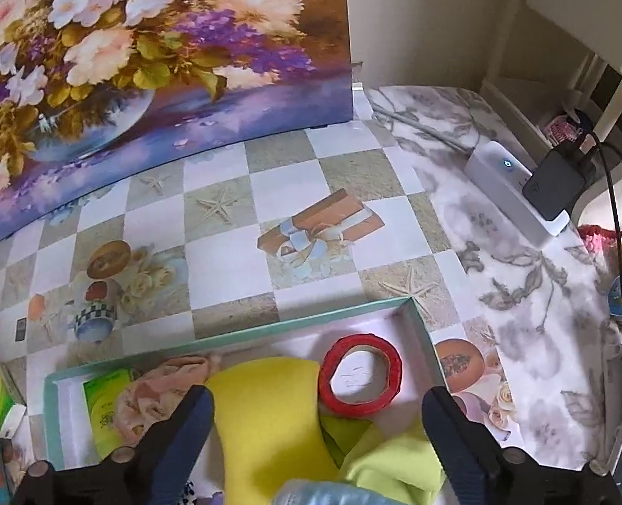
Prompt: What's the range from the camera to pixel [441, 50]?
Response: 37.0cm

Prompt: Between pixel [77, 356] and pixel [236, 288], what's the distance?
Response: 15.9cm

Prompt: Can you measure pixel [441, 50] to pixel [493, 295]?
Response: 35.4cm

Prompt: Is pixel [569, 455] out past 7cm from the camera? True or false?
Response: True

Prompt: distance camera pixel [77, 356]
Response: 21.9cm

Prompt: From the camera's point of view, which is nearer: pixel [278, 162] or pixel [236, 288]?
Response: Pixel [236, 288]

